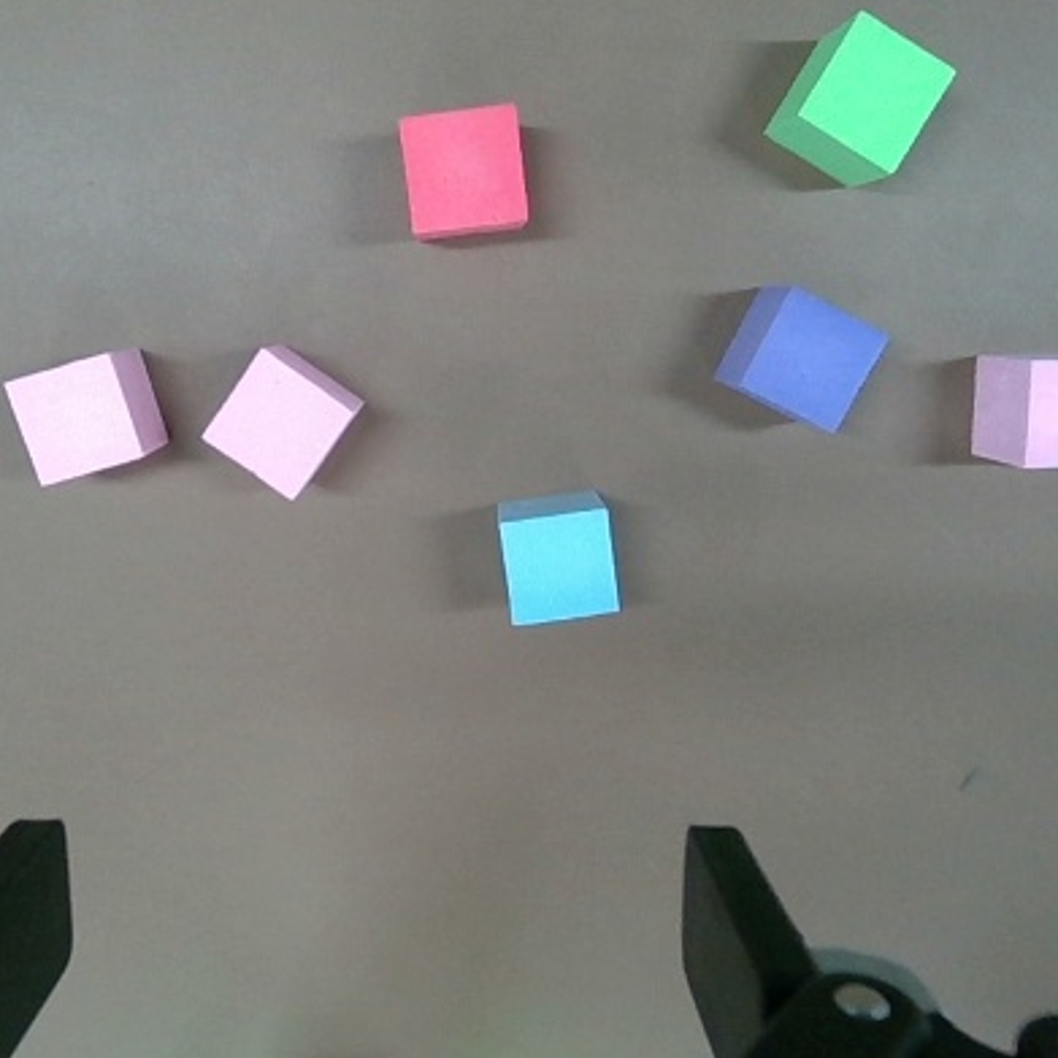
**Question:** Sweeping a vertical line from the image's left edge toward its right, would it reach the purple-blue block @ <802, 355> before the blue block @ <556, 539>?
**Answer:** no

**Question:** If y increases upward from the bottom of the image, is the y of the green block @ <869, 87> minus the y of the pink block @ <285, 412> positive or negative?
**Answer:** positive

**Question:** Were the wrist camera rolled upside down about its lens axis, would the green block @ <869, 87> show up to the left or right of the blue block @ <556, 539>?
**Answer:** left

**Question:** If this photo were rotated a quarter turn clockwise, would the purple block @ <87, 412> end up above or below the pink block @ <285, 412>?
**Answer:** above

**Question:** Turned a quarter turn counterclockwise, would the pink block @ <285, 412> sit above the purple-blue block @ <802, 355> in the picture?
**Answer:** no

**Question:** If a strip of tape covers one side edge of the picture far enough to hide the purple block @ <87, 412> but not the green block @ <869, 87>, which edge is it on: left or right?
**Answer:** left

